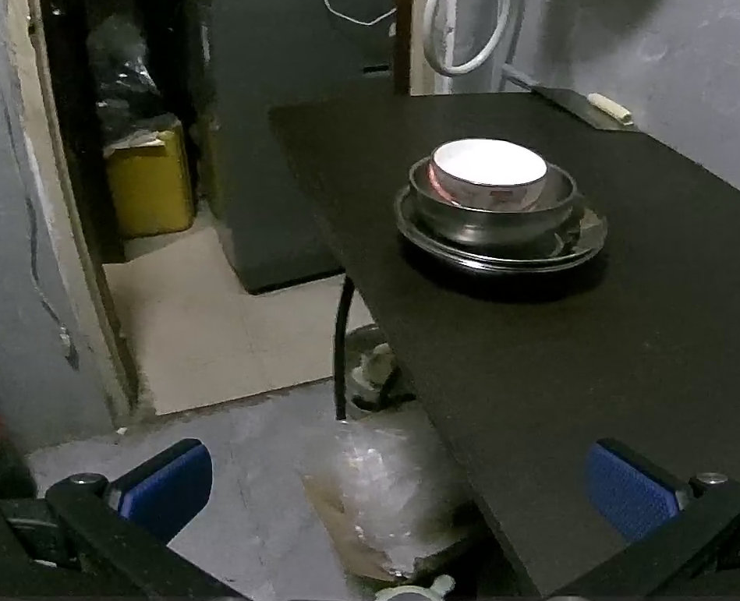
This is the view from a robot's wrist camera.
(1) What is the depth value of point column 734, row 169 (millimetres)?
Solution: about 602 millimetres
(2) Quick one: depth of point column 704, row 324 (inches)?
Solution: about 15 inches
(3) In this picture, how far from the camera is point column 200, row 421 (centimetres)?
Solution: about 130 centimetres
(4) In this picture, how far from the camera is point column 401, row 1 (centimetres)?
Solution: about 107 centimetres
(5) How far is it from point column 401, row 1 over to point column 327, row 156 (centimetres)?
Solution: about 64 centimetres
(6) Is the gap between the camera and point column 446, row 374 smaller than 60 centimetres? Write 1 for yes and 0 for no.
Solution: 1
